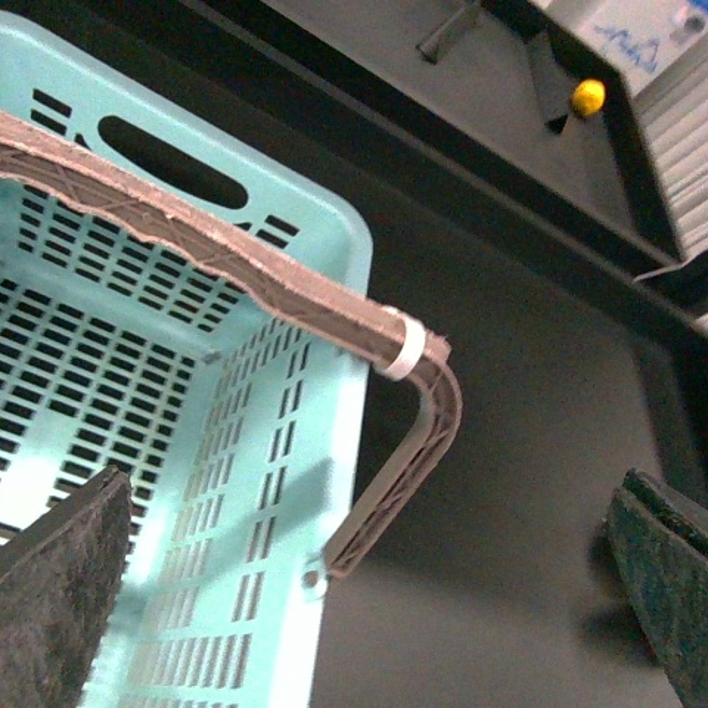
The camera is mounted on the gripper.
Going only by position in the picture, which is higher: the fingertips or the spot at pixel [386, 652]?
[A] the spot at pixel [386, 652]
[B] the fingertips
B
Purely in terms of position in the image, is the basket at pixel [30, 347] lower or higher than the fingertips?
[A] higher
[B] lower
A
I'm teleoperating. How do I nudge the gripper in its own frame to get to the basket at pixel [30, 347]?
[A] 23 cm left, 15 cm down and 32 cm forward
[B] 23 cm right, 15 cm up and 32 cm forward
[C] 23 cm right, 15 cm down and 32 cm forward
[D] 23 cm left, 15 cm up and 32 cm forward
A
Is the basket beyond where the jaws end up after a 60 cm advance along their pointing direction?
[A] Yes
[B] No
B
